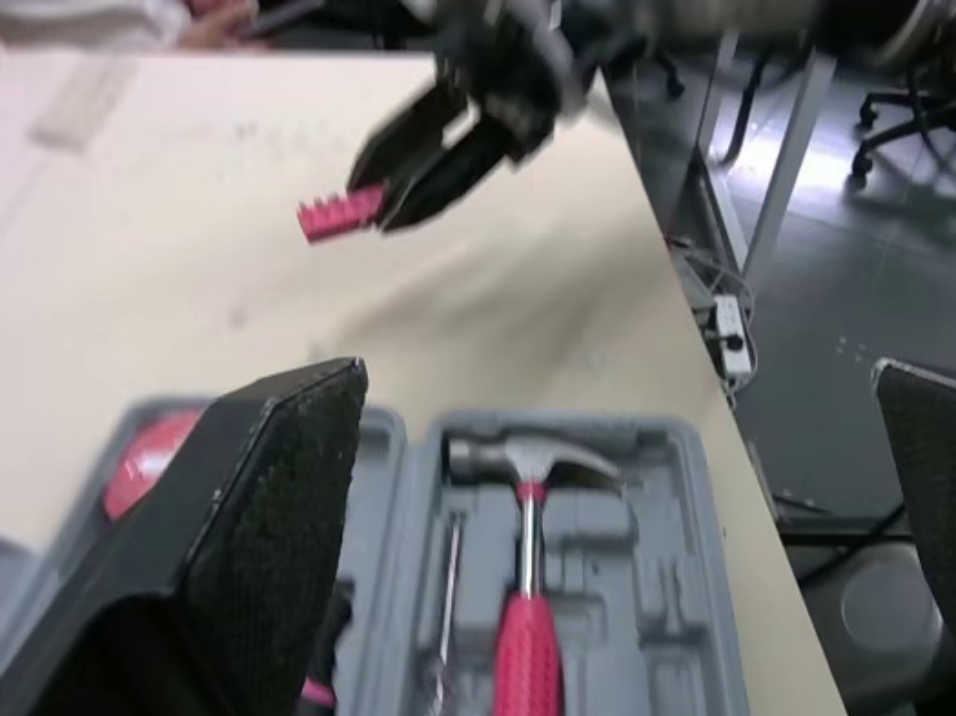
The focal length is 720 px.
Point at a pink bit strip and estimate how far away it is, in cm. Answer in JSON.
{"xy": [341, 214], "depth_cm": 32.6}
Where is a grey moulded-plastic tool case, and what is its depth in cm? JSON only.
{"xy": [638, 582], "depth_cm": 26.9}
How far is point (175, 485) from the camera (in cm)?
6.2
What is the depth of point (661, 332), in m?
0.406
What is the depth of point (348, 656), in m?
0.229
